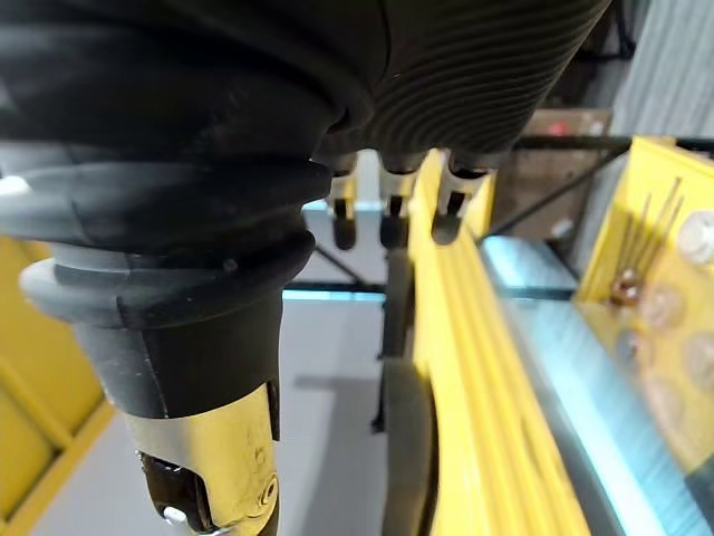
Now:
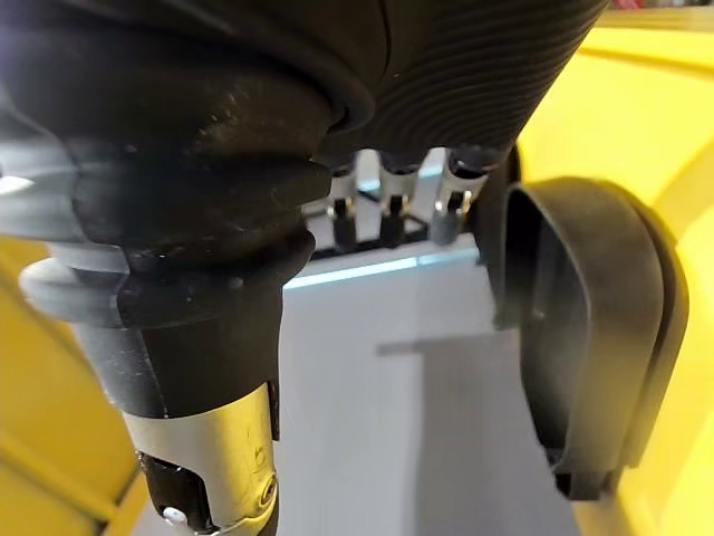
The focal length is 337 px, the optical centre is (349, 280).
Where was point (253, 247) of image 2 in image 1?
on the gripper
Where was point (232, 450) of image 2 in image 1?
on the gripper
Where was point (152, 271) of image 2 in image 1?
on the gripper
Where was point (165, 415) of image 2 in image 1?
on the gripper
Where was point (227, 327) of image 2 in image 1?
on the gripper
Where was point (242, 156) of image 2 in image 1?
on the gripper
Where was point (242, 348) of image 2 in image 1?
on the gripper
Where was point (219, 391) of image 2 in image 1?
on the gripper
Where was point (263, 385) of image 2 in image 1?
on the gripper
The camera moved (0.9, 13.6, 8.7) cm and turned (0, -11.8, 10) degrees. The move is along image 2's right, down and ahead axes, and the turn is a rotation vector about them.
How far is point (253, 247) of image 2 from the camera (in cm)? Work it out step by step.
Same point in image 1: it moves with the camera, so can't triangulate
Depth by eye ≈ 6.3 cm
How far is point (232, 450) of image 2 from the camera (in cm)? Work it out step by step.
Same point in image 1: it moves with the camera, so can't triangulate
Depth by eye ≈ 8.2 cm
